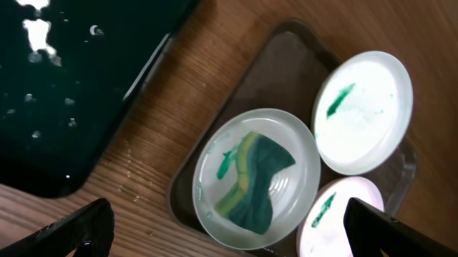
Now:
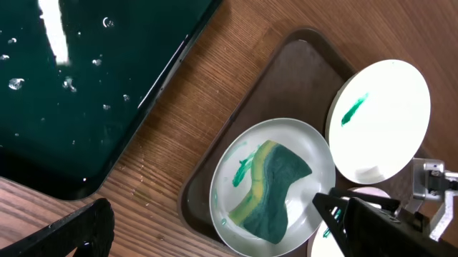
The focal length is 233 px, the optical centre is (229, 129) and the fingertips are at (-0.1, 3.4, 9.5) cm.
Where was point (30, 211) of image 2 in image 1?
[12, 210]
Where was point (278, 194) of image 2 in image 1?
[262, 185]
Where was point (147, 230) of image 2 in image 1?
[135, 225]
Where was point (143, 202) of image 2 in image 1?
[131, 198]
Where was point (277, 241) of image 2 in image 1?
[262, 232]
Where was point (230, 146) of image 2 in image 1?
[212, 138]
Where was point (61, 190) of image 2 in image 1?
[45, 189]
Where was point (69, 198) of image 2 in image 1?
[53, 196]
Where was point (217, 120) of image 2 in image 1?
[204, 113]
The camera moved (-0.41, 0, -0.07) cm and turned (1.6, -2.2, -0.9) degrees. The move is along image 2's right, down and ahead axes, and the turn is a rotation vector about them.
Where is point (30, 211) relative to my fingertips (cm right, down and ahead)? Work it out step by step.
Match in image 1: (12, 210)
Lens distortion: small
Without the rotation = (12, 210) rotated by (-1.6, 2.2, 0.9) degrees = (25, 211)
Parallax in x = 25 - 30 = -5 px, too small to triangulate
Estimated depth ≈ 22.2 cm
Right of the camera ≈ -19.2 cm
Down from the camera ≈ 8.0 cm
Offset = (right, down, depth) - fingertips = (-19.2, 8.0, 22.2) - (-0.1, 3.4, 9.5) = (-19.1, 4.6, 12.7) cm
If I closed now, would that point be between the fingertips? no
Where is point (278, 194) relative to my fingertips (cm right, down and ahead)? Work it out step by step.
Match in image 1: (262, 185)
Lens distortion: small
Without the rotation = (262, 185) rotated by (-1.6, 2.2, 0.9) degrees = (271, 193)
Parallax in x = 271 - 278 = -7 px, too small to triangulate
Estimated depth ≈ 28.3 cm
Right of the camera = (x - centre x) × depth / focal length = (278 - 229) × 28.3 / 233 = 6.0 cm
Down from the camera = (y - centre y) × depth / focal length = (194 - 129) × 28.3 / 233 = 7.9 cm
Offset = (right, down, depth) - fingertips = (6.0, 7.9, 28.3) - (-0.1, 3.4, 9.5) = (6.1, 4.5, 18.8) cm
If I closed now, would that point be between the fingertips? no
